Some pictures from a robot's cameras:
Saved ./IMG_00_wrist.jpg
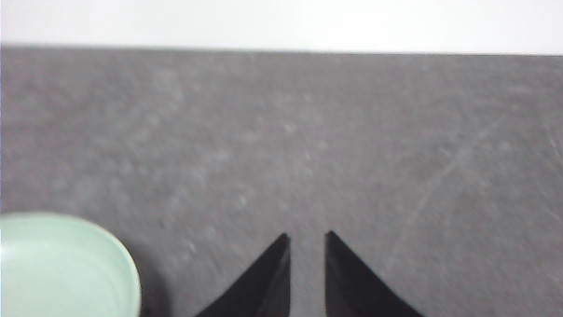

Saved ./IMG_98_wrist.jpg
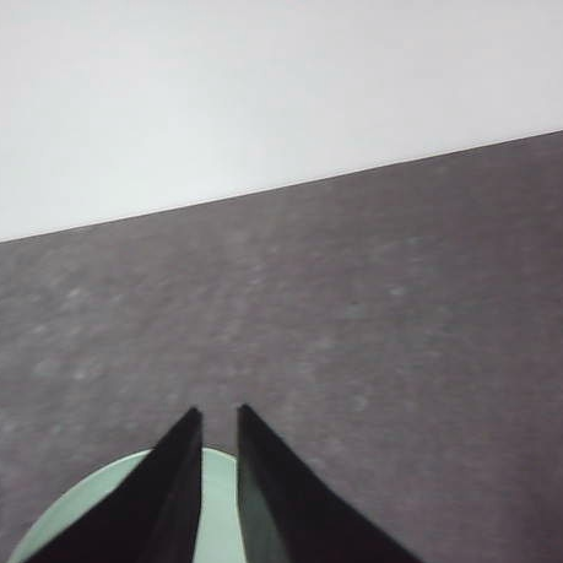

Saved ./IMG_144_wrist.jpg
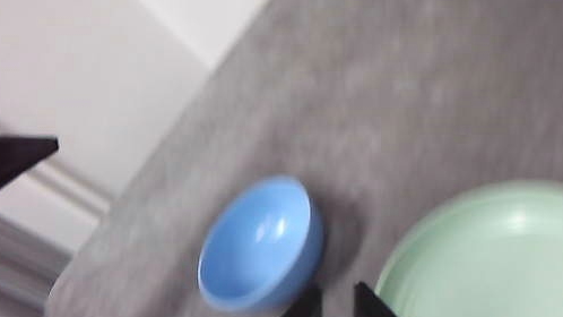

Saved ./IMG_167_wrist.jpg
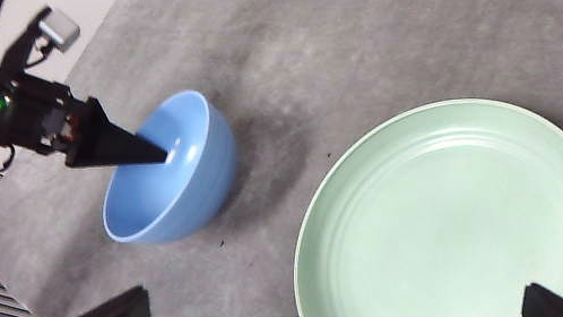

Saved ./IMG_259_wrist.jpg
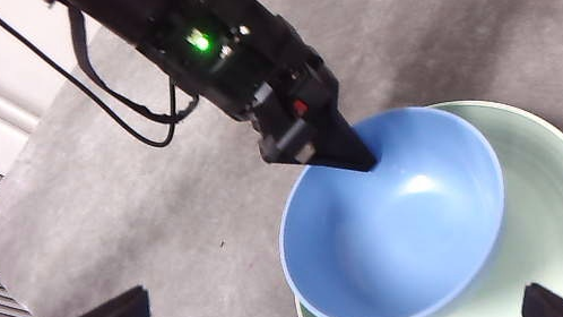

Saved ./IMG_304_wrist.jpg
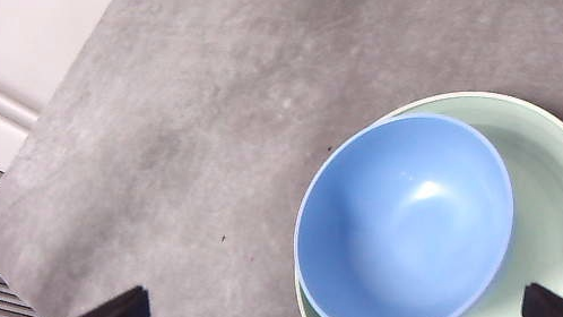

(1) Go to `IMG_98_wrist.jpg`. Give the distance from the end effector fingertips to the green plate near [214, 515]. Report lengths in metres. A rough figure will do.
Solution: It's 0.28 meters.
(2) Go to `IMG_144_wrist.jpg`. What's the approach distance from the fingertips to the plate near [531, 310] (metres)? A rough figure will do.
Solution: 0.18 meters more.
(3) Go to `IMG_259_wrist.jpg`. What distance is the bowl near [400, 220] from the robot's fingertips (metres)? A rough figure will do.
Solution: Distance is 0.22 meters.
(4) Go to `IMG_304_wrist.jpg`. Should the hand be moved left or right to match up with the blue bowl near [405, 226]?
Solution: Right.
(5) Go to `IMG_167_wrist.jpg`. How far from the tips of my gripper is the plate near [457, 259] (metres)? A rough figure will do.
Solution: Distance is 0.21 meters.
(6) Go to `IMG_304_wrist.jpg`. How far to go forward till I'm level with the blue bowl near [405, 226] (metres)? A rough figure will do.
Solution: Approximately 0.21 meters.
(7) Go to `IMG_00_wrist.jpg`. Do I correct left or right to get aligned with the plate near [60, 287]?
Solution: I'd say left.
